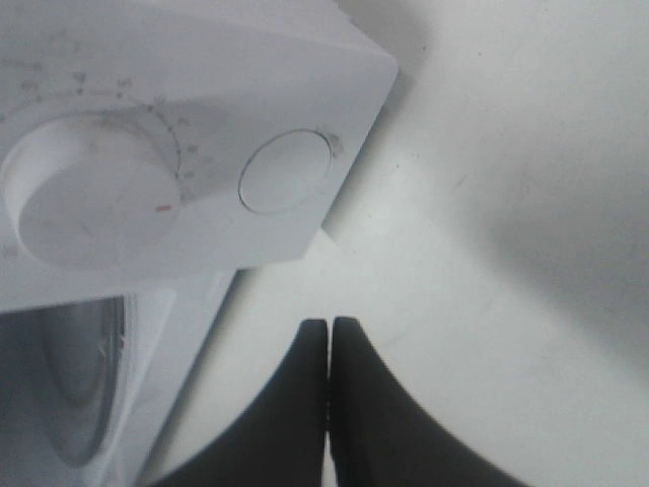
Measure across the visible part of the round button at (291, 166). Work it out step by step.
Actual size ≈ 3.4 cm
Endpoints: (239, 195), (328, 147)
Size in pixels = √((328 − 239)² + (195 − 147)²) = 101 px
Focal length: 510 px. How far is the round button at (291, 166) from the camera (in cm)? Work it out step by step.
Distance = focal length × actual size / size in pixels = 510 × 3.4 / 101 = 17.2 cm
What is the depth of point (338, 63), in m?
0.150
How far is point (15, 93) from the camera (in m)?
0.106
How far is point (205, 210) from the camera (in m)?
0.159
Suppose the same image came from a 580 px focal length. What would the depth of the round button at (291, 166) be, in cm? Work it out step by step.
Distance = focal length × actual size / size in pixels = 580 × 3.4 / 101 = 19.5 cm
